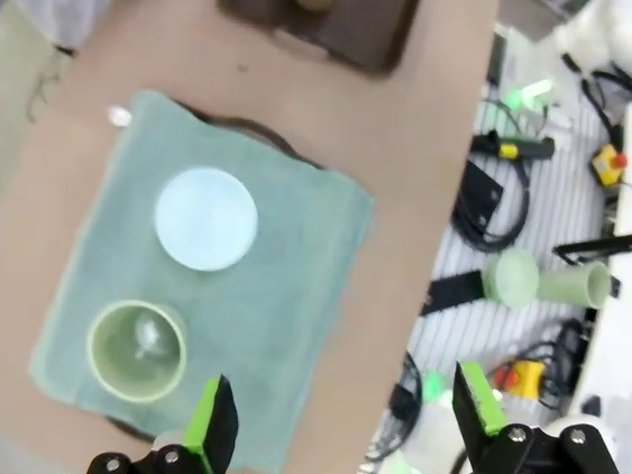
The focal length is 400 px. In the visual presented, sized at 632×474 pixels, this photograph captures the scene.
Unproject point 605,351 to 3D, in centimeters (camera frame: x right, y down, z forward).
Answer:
(71.1, 27.0, 79.0)

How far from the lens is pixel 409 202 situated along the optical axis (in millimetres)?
575

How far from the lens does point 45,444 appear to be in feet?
1.321

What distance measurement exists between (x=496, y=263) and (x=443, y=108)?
32.1 centimetres

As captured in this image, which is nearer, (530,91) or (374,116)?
(374,116)

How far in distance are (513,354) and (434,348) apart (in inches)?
8.17

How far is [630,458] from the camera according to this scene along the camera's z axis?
569 mm

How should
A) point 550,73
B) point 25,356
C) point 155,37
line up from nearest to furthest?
1. point 25,356
2. point 155,37
3. point 550,73

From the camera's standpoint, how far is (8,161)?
3.655ft

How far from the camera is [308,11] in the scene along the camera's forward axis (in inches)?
21.87

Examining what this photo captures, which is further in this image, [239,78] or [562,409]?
[562,409]

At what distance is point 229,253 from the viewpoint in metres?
0.453

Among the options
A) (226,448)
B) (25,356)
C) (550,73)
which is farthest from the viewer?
(550,73)

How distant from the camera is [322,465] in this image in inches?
19.80

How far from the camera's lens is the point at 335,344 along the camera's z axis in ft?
1.727

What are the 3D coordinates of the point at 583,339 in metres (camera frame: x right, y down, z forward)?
(0.650, 0.242, 0.816)

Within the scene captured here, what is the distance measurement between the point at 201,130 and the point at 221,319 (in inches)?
9.37

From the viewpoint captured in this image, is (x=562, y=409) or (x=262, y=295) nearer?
(x=262, y=295)

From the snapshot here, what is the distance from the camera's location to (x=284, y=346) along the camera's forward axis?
0.499 m

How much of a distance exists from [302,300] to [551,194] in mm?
696

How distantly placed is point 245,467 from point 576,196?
94.9 cm

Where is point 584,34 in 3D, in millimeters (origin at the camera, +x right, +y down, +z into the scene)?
(521, -407, 605)

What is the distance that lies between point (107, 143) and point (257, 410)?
39.5 cm
